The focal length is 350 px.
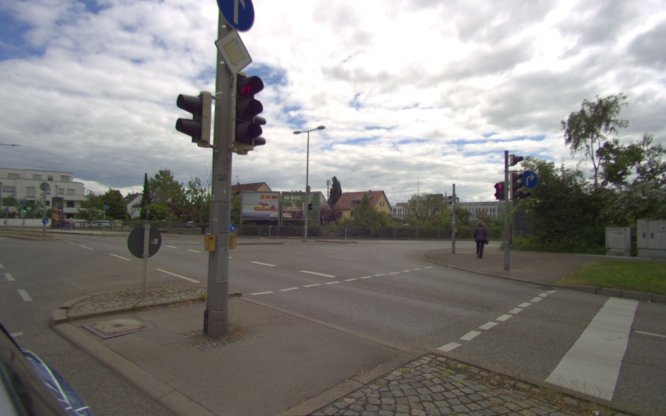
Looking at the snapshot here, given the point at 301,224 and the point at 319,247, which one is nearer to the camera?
the point at 319,247

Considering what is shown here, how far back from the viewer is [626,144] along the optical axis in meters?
14.8

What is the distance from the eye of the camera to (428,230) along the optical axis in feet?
119

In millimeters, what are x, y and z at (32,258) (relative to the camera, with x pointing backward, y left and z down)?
(-11742, 10029, 1695)

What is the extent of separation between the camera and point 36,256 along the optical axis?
1211cm

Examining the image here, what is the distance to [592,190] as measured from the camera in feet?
48.6

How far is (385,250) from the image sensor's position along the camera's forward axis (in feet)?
56.4

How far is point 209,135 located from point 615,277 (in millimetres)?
9146

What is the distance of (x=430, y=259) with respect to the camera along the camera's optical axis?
13.3m

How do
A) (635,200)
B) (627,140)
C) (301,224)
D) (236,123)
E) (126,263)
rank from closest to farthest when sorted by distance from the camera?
(236,123) < (126,263) < (635,200) < (627,140) < (301,224)

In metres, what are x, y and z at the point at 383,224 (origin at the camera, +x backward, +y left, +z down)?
(-36.72, -5.95, 1.82)

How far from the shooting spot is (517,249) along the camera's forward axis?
50.1ft

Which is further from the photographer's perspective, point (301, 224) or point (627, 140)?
point (301, 224)

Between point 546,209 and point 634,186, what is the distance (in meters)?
3.26

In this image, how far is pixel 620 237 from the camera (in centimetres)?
1373

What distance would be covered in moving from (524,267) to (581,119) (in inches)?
384

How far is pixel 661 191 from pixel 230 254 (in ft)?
52.7

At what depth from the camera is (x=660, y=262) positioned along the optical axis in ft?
29.1

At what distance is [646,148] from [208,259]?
1796cm

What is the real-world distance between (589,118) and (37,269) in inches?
806

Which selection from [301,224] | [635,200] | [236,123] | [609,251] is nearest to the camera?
[236,123]

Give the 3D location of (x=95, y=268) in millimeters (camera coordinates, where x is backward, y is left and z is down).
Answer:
(-9313, 6259, 1620)

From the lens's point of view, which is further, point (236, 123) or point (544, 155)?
point (544, 155)
